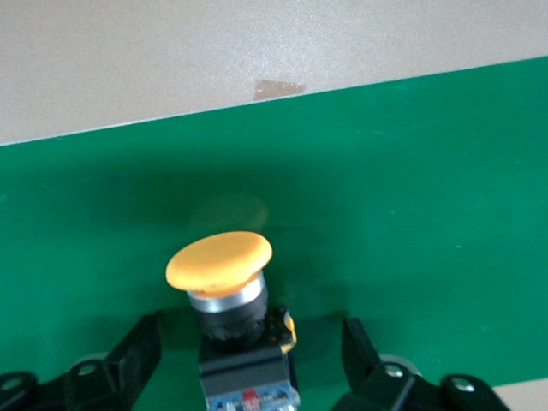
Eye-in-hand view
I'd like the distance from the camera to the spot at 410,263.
I'd say 14.3 centimeters.
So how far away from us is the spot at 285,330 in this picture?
Roughly 13.1 centimeters.
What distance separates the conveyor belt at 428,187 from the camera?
Around 13.5 centimeters.
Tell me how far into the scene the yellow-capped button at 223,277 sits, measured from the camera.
11.8 centimeters.
